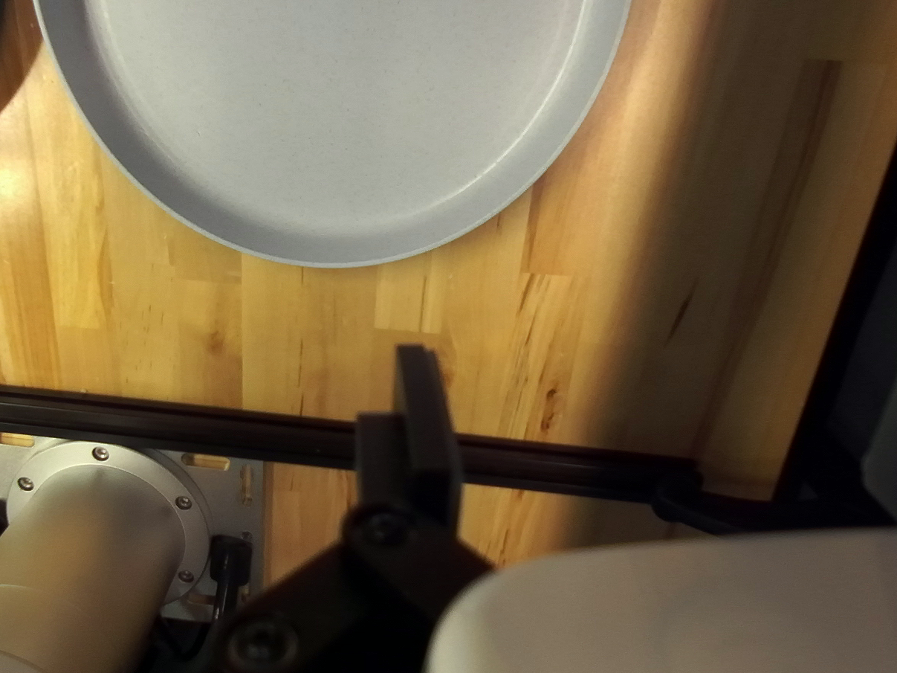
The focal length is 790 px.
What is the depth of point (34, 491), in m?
0.459
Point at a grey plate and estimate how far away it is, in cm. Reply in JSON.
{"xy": [331, 120], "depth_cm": 36.7}
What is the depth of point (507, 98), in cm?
35.3
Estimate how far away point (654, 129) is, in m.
0.356
